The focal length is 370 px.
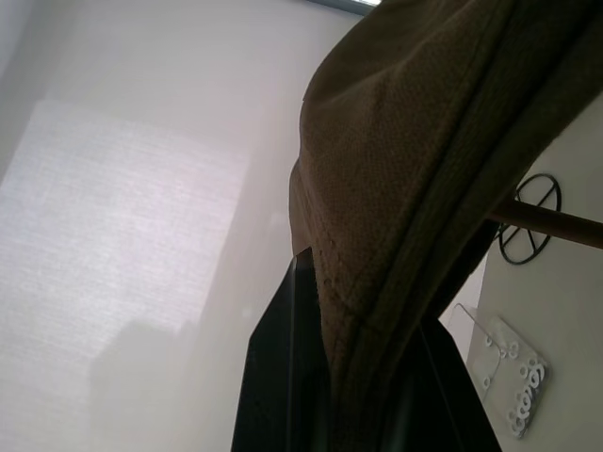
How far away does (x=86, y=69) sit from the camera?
28.92 inches

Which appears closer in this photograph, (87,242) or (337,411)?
(337,411)

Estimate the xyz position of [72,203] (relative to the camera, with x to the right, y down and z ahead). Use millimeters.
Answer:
(-416, -44, 672)

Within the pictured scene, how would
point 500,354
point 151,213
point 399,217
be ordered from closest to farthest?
point 399,217, point 500,354, point 151,213

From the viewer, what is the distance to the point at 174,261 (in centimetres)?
67.4

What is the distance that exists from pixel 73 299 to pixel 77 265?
62 mm

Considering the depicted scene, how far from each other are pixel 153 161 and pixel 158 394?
1.380 feet

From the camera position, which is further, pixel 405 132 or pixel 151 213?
pixel 151 213

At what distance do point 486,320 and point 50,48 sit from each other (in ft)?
3.125

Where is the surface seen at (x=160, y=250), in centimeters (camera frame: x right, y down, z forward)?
(-25.3, 4.1, 67.2)

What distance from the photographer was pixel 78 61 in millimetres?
739

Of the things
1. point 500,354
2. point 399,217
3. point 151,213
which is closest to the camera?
point 399,217

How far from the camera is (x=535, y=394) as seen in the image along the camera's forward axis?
1.344 ft

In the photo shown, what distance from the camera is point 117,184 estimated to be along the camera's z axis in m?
0.682

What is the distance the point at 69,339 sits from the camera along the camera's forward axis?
648 mm

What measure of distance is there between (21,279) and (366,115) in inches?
30.84

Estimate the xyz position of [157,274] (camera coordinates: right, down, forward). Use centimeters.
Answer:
(-25.7, 8.5, 66.9)

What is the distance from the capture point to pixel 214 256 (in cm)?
67.9

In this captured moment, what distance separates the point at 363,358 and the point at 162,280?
665 millimetres

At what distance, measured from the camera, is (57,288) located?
25.77 inches

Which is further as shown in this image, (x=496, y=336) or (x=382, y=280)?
(x=496, y=336)

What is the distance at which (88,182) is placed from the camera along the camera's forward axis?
26.76 inches
